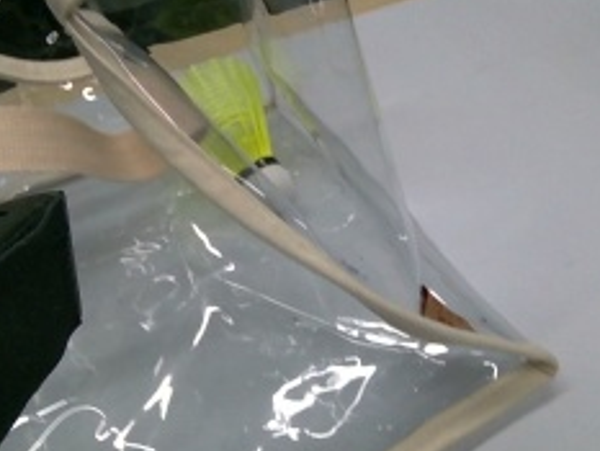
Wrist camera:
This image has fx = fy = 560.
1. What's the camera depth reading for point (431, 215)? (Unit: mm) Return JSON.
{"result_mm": 283}
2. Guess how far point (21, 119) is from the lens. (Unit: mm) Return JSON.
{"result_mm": 200}
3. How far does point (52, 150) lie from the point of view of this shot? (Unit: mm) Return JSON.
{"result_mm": 204}
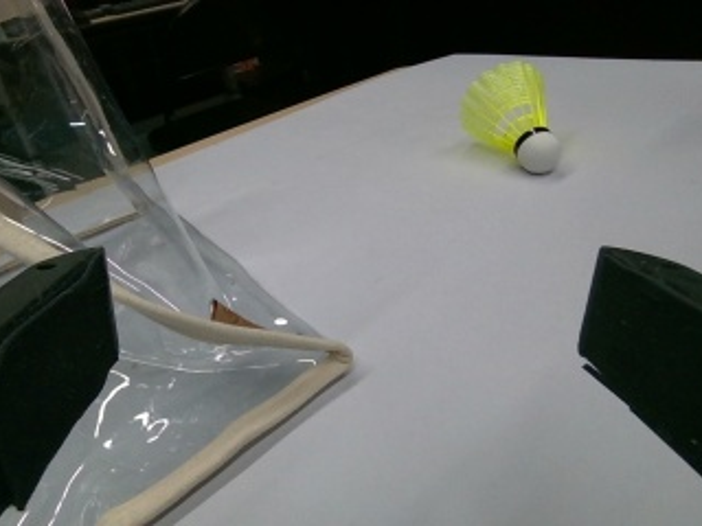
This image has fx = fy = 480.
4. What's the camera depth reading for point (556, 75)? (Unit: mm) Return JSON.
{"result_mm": 537}
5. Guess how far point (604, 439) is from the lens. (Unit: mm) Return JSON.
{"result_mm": 163}
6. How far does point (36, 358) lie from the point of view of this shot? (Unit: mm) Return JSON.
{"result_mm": 65}
